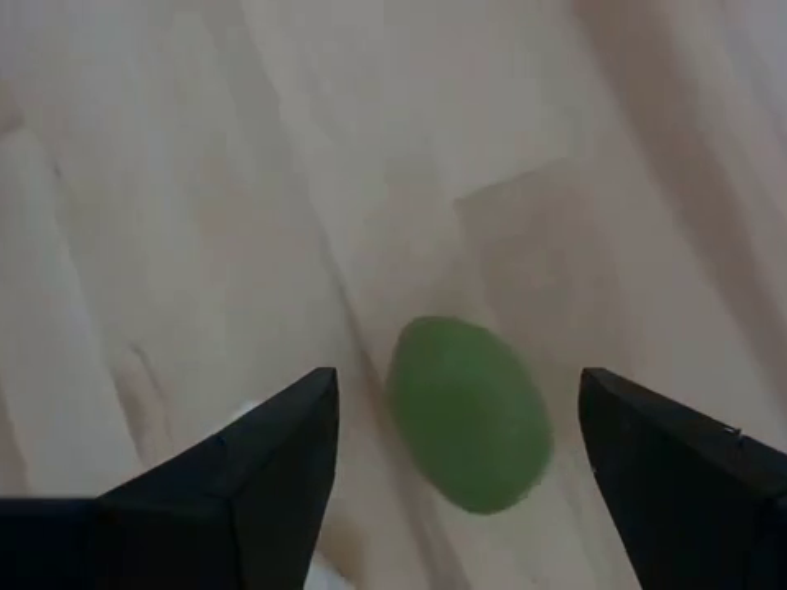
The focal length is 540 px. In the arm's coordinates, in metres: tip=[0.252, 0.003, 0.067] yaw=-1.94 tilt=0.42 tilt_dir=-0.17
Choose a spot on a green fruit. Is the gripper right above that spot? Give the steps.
Green fruit: at (468, 412)
Spot straight below the gripper: (465, 370)
Offset right in the picture ≈ 0.001 m
Offset up in the picture ≈ -0.011 m
Picture right, in the arm's axes = (cos(yaw), sin(yaw)) = (cos(-1.94), sin(-1.94)) = (-0.361, -0.933)
Picture up, in the arm's axes = (-sin(yaw), cos(yaw)) = (0.933, -0.361)
Move = offset right × picture right + offset up × picture up = 0.001 × (-0.361, -0.933) + (-0.011) × (0.933, -0.361) = (-0.011, 0.003) m
New position = tip + move = (0.252, 0.003) + (-0.011, 0.003) = (0.241, 0.006) m
Distance to move = √((-0.011)² + 0.003²) = 0.011 m
Lined up (within 0.02 m)? 0.011 < 0.02, so yes
